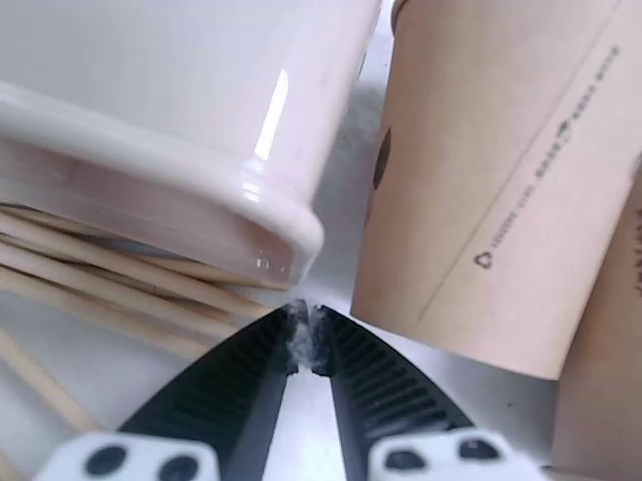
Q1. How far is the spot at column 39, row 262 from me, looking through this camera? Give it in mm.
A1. About 151 millimeters

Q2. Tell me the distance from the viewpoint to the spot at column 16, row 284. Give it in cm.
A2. About 15.0 centimeters

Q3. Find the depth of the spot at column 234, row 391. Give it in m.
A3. About 0.094 meters

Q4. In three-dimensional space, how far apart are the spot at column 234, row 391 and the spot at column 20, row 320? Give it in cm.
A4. About 10.0 centimeters

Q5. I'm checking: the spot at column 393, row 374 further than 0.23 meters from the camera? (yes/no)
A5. No

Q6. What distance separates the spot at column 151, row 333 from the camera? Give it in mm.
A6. About 150 millimeters

